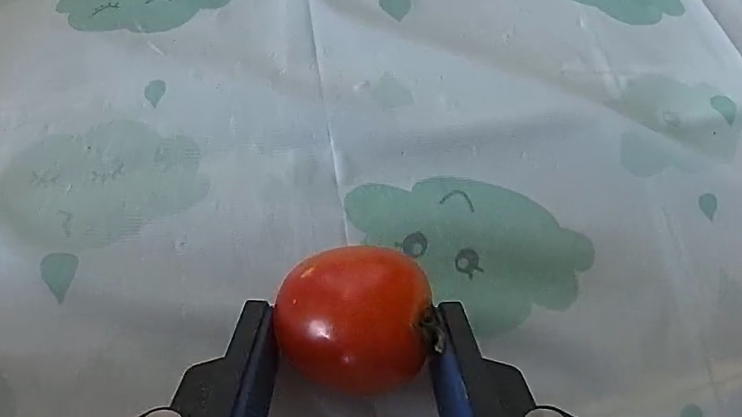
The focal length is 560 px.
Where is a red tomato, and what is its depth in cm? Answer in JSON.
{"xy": [350, 310], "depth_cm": 10.3}
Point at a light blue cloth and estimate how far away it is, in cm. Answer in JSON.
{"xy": [630, 69], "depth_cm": 17.8}
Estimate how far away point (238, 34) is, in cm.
17.8
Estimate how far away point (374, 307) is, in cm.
10.2
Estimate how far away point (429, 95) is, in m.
0.17
